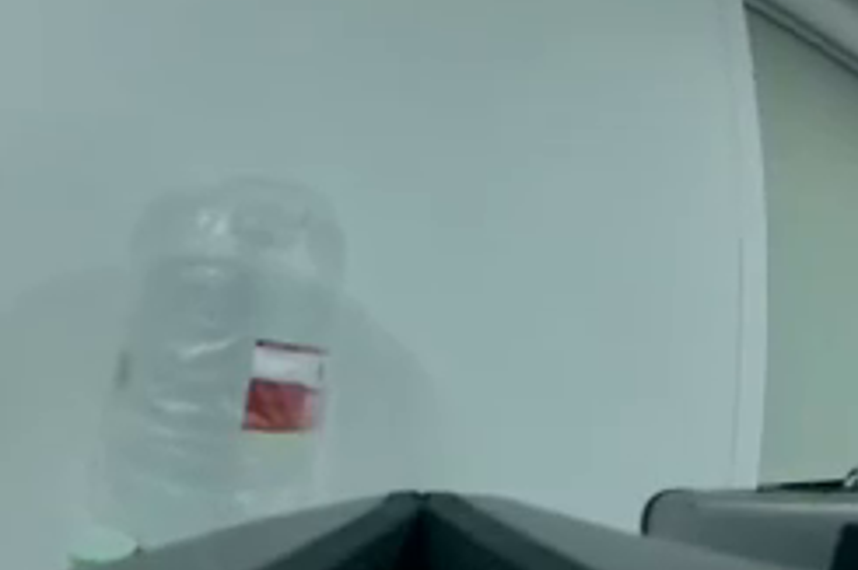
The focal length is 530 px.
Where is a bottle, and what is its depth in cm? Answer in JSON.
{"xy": [215, 407], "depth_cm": 51.6}
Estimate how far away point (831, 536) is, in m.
0.10
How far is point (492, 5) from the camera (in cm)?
109.5
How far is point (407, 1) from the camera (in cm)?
103.4
